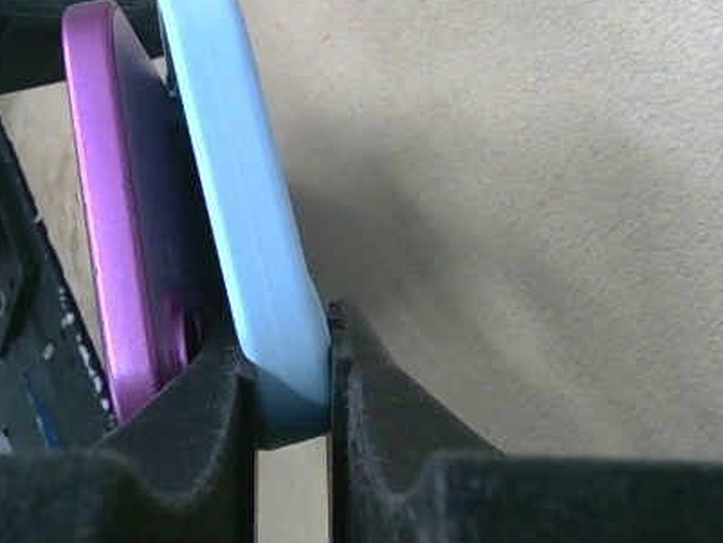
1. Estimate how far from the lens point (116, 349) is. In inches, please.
4.2
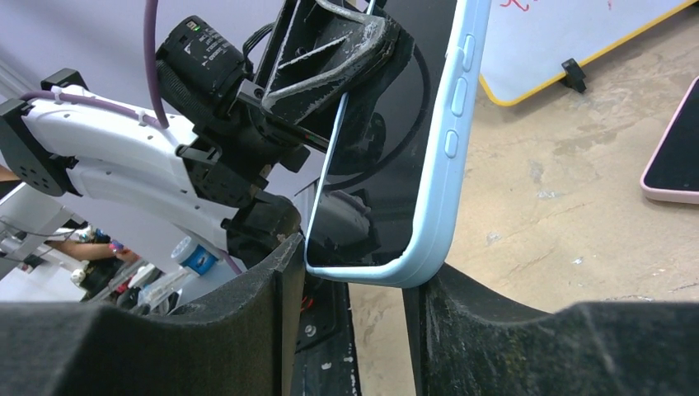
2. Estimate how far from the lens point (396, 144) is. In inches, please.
4.3
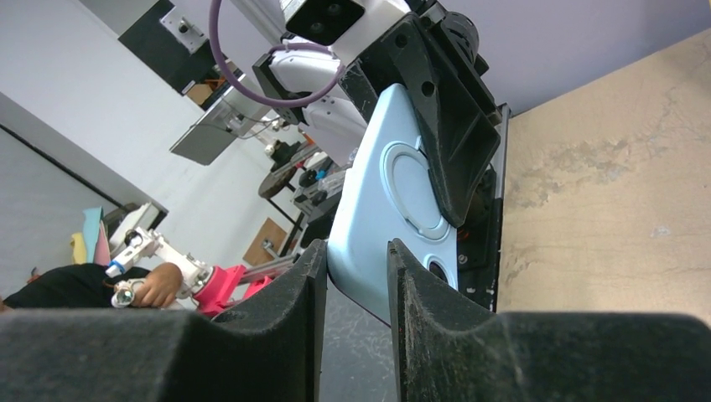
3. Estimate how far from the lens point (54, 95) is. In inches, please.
86.9
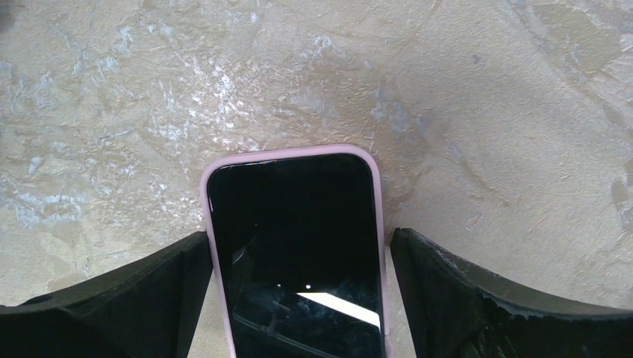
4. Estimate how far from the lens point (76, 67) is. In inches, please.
5.2
